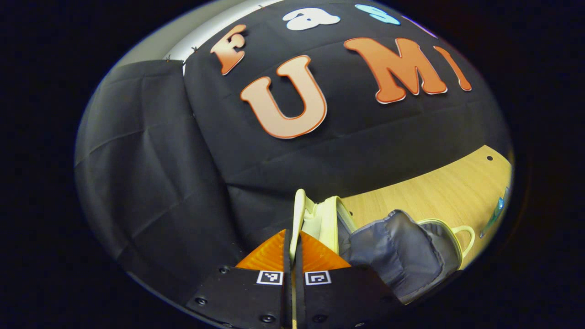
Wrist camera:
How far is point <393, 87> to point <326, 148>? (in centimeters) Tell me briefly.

Around 35.3 cm.

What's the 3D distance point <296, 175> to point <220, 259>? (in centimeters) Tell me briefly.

roughly 57.6 cm

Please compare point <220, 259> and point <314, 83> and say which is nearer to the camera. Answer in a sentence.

Point <314, 83> is in front.

